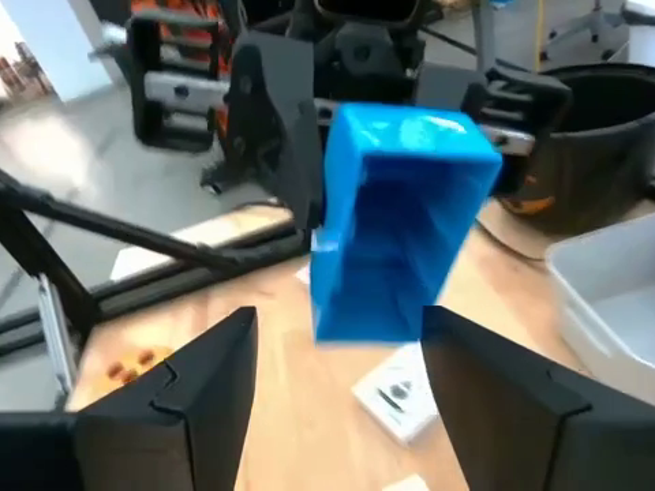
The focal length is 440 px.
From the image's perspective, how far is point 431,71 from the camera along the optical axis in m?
0.170

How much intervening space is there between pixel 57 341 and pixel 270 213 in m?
0.348

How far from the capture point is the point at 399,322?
0.129m

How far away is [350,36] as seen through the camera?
0.183 metres

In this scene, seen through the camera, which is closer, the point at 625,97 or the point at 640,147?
the point at 640,147

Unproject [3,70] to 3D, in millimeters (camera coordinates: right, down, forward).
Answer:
(-3468, -1879, 4433)

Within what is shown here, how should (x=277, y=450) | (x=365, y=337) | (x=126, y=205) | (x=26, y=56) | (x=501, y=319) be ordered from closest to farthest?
(x=365, y=337), (x=277, y=450), (x=501, y=319), (x=126, y=205), (x=26, y=56)

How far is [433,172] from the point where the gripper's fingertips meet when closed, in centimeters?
4.5

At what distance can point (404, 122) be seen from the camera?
4.12 inches

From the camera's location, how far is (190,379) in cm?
6.6

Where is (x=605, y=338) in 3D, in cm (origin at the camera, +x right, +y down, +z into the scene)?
(19.6, 6.6, 32.3)

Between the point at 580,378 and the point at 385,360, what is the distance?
0.380 m

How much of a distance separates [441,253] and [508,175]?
12.2 centimetres

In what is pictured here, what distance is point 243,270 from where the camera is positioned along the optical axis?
60.7 centimetres

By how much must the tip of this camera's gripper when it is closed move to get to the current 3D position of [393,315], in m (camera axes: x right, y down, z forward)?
(0.016, 0.001, 0.020)

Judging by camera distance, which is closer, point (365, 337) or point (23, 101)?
point (365, 337)

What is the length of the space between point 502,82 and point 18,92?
5.809m

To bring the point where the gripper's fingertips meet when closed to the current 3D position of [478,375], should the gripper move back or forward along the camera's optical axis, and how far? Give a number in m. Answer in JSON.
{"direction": "back", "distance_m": 0.029}

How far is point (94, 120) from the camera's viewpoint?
15.705 ft

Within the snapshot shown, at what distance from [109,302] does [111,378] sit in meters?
0.248

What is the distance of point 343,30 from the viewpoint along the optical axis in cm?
18.5

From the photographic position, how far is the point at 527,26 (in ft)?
10.297

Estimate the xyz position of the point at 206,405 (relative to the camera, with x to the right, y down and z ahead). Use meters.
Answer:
(-0.018, 0.024, 0.065)

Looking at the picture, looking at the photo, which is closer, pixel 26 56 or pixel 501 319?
pixel 501 319

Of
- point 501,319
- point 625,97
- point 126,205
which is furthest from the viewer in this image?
point 126,205

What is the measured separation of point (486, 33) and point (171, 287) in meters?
2.506

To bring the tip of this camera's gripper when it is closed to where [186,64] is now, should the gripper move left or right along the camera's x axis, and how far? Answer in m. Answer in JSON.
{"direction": "left", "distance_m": 0.063}
